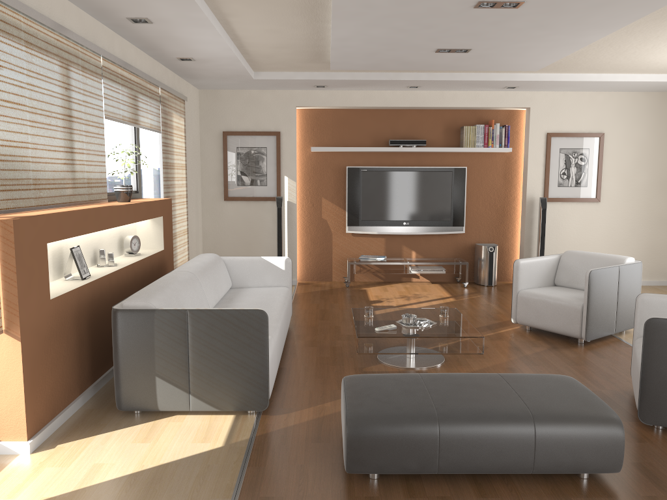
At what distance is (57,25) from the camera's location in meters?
3.41

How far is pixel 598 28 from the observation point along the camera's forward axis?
4.28m

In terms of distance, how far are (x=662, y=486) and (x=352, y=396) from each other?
58.4 inches

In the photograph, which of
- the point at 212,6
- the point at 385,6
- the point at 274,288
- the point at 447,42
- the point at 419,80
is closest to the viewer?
the point at 385,6

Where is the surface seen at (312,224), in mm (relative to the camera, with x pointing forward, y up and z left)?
(7796, 347, 286)

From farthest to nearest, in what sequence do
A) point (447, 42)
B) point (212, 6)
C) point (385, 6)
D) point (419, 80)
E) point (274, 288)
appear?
1. point (419, 80)
2. point (274, 288)
3. point (447, 42)
4. point (212, 6)
5. point (385, 6)

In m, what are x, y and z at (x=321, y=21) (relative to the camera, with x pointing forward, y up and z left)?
(4.42, 1.75, 0.09)

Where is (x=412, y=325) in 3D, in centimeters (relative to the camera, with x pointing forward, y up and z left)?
(436, -57, -60)

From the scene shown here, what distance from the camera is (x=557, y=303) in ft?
16.4

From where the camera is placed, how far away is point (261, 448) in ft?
9.90

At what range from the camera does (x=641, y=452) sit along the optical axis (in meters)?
3.00

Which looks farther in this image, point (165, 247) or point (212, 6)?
point (165, 247)

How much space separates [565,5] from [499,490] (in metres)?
2.97

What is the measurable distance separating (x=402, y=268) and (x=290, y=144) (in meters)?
2.24

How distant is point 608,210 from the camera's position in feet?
24.8

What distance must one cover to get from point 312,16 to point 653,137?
5338mm

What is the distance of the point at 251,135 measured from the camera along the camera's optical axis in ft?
24.2

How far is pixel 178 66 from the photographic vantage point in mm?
5776

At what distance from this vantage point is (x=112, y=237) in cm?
480

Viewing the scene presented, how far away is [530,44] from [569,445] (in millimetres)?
3430

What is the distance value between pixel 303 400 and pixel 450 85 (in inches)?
184

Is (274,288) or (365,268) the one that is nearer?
(274,288)

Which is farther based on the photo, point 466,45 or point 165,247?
point 165,247
